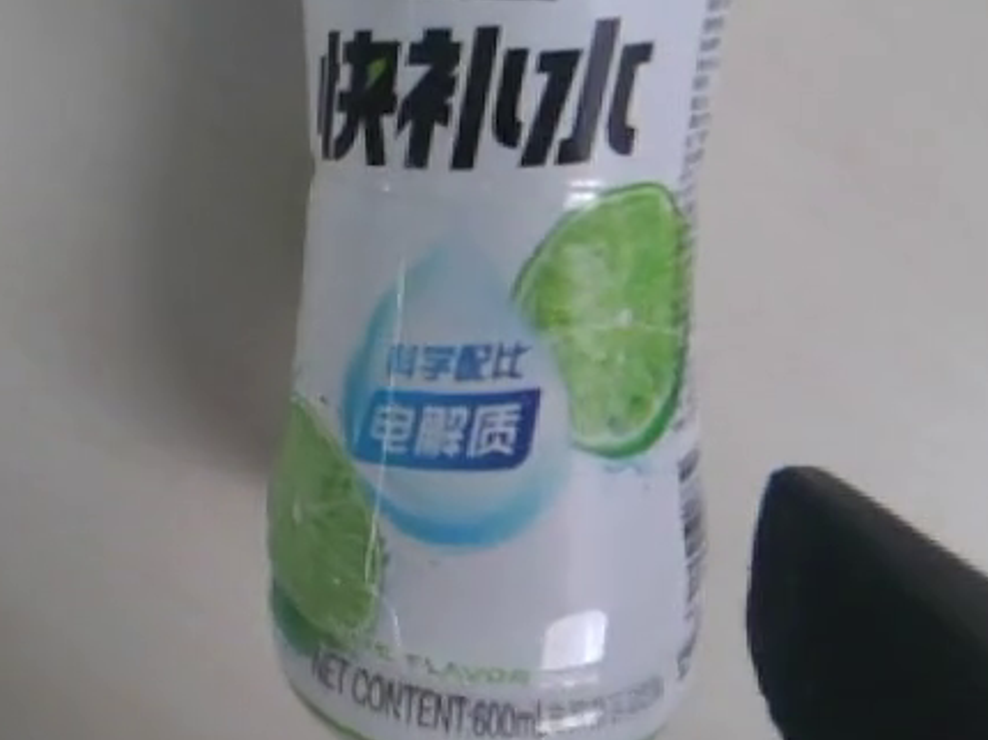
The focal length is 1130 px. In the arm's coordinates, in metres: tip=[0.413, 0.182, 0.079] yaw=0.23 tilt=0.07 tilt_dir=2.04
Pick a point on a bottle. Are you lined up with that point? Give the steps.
Bottle: pixel (511, 253)
Going straight down, the gripper lands at: (355, 385)
Gap right in the image ~ 0.019 m
Gap up in the image ~ 0.021 m
Image right, in the arm's axes = (cos(yaw), sin(yaw)) = (cos(0.23), sin(0.23)) = (0.974, 0.228)
Image up, in the arm's axes = (-sin(yaw), cos(yaw)) = (-0.228, 0.974)
Move = gap right * image right + gap up * image up = 0.019 * (0.974, 0.228) + 0.021 * (-0.228, 0.974) = (0.014, 0.025) m
Goal = tip + move = (0.413, 0.182) + (0.014, 0.025) = (0.427, 0.207) m
Length of the move = sqrt(0.014**2 + 0.025**2) = 0.029 m
Lined up (within 0.02 m)? 0.029 >= 0.02, so no
